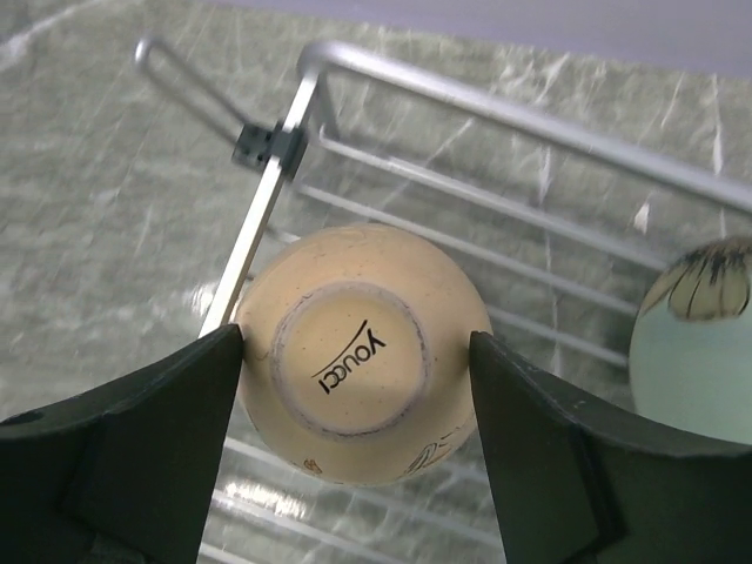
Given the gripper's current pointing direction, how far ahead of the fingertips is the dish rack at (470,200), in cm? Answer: approx. 11.7 cm
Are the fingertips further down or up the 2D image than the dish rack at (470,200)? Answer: down
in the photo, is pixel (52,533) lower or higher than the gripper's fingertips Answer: lower
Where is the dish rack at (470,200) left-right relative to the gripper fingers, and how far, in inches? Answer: 2.3 in right
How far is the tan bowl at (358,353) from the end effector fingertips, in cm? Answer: approx. 1.7 cm
